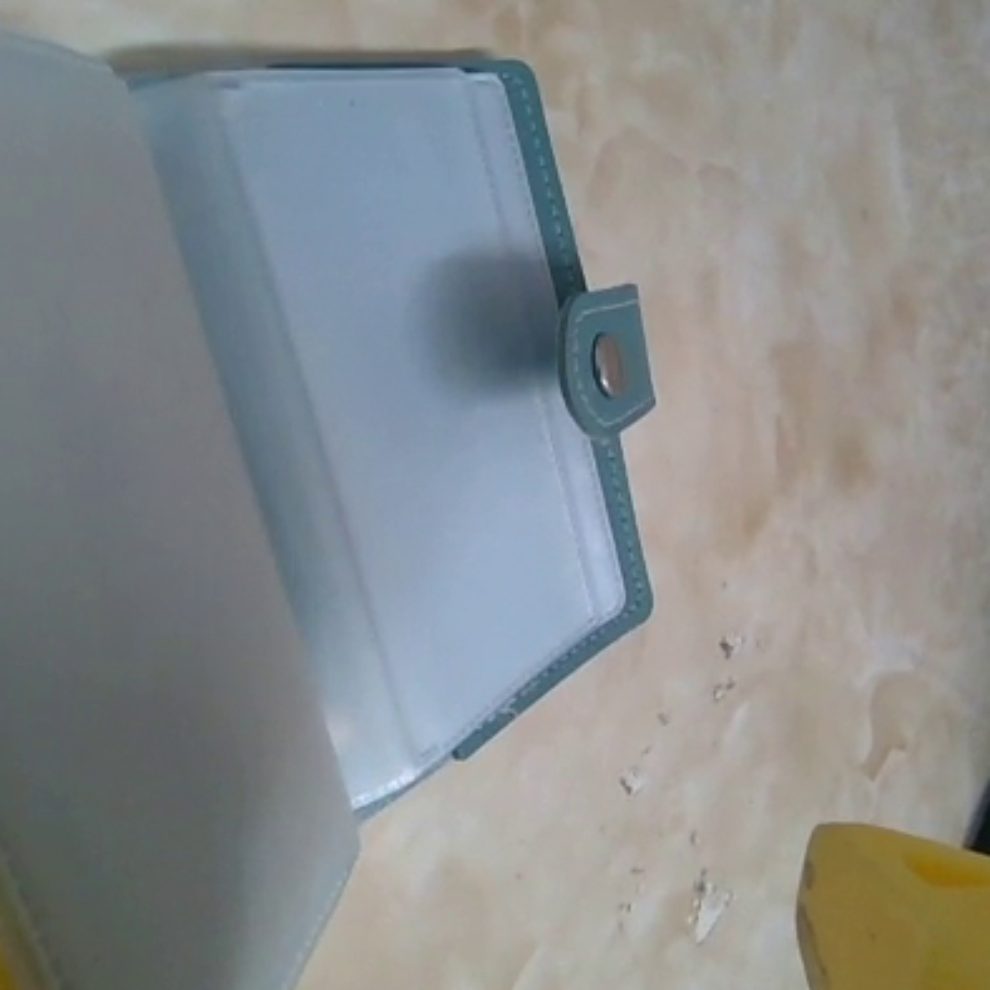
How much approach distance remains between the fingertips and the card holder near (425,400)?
67 mm
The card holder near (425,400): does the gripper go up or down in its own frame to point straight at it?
Up
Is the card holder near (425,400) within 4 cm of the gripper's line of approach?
Yes
